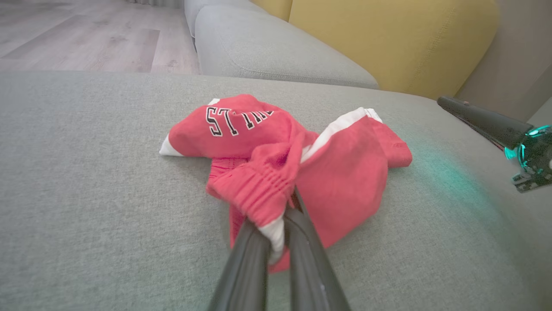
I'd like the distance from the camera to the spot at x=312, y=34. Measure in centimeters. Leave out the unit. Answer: 119.2
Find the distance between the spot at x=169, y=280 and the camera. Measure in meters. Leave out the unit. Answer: 0.125
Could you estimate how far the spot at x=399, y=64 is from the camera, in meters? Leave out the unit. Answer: 0.731
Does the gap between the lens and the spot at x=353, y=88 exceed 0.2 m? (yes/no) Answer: Yes
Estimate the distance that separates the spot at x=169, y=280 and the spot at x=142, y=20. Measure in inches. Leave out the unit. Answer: 105.3
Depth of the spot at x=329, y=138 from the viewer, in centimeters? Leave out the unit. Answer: 15.2
